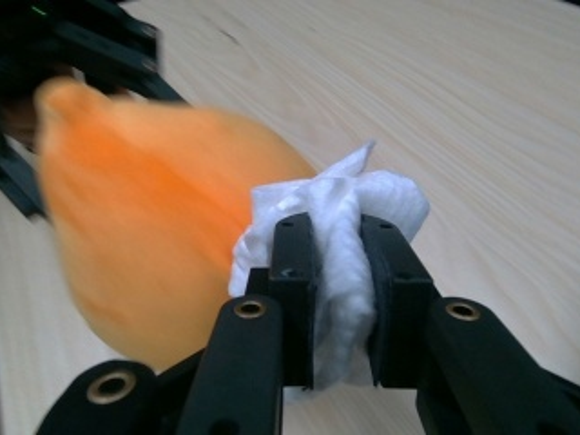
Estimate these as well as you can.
| real distance the white wipe at column 345, row 225 to the spot at column 343, row 147 | 213 mm |
| the spot at column 234, row 220 / the spot at column 298, row 223 distance | 26 mm |
| measured depth of the white wipe at column 345, row 225 | 93 mm |
| range the spot at column 276, row 399 to the spot at column 312, row 196 | 62 mm |
| the spot at column 276, row 399 vs the spot at column 312, row 196 nearer camera | the spot at column 276, row 399 |
| the spot at column 19, row 216 range from camera | 274 mm |
| estimated depth of the spot at column 298, row 223 | 93 mm |
| the spot at column 414, row 310 distance from viewpoint | 71 mm |
